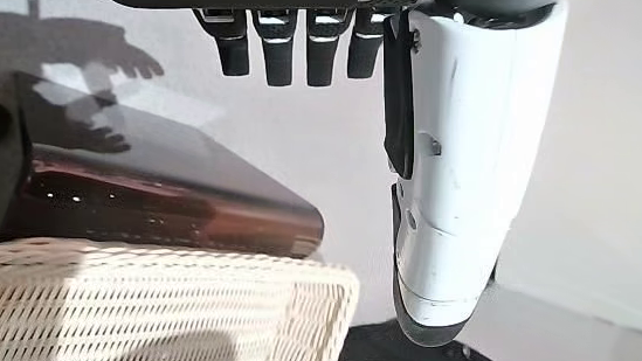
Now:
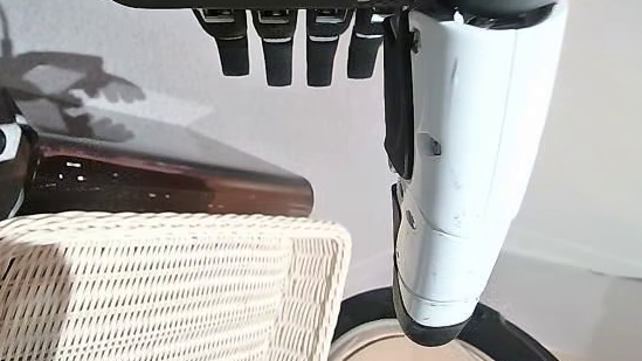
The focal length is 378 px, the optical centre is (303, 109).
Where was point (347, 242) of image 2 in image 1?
[355, 288]
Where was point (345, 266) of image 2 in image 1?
[348, 312]
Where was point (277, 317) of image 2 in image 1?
[269, 355]
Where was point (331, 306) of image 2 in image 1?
[329, 355]
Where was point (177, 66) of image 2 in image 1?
[195, 65]
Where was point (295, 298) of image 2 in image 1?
[290, 338]
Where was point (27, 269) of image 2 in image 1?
[3, 293]
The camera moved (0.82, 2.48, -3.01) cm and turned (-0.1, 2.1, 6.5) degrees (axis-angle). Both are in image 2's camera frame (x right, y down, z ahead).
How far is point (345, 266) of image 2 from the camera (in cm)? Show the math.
Match in image 1: (348, 312)
Lens distortion: small
Corrected for the turn = (348, 312) rotated by (0.1, -2.1, -6.5) degrees = (356, 305)
Disparity in y = 305 - 266 = 39 px
Pixels from centre = 305 - 109 = 196 px
Depth = (focal length * move down - pixels from centre * move ahead) / disparity = (378 * 2.48 - 196 * (-3.01)) / 39 = (937.44 - (-589.96)) / 39 = 1527.4 / 39 = 39.2 cm
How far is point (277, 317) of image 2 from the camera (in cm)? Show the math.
Match in image 1: (269, 355)
Lens distortion: small
Corrected for the turn = (269, 355) rotated by (0.1, -2.1, -6.5) degrees = (283, 358)
Disparity in y = 358 - 317 = 41 px
Pixels from centre = 358 - 109 = 249 px
Depth = (focal length * move down - pixels from centre * move ahead) / disparity = (378 * 2.48 - 249 * (-3.01)) / 41 = (937.44 - (-749.49)) / 41 = 1686.93 / 41 = 41.1 cm
